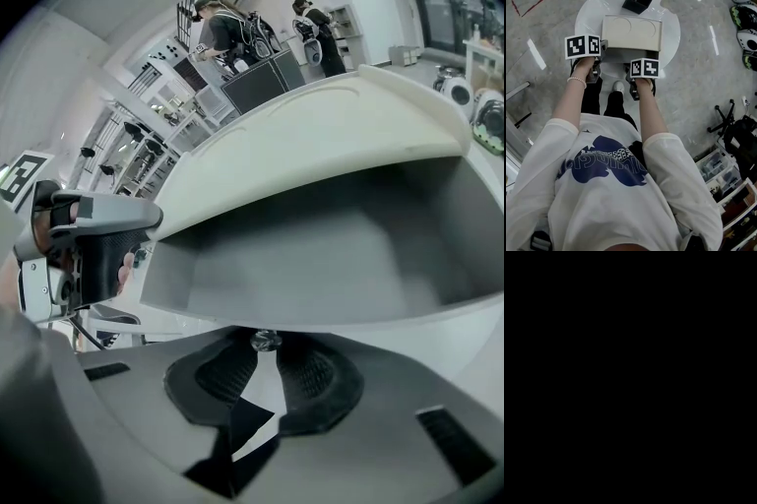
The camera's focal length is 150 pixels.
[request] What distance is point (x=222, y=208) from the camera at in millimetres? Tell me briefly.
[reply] It's roughly 91 millimeters from the lens.
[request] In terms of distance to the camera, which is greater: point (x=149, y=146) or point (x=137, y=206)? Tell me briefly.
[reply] Farther: point (x=149, y=146)
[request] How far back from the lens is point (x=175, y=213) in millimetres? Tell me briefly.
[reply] I'd say 120 millimeters.
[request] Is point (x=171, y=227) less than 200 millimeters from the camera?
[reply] yes
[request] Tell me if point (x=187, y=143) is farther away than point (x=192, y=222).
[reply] yes
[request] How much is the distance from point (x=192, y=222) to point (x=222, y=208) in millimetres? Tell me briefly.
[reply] Around 29 millimeters.
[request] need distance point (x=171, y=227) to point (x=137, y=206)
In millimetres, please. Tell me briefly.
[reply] Around 39 millimeters, point to point.
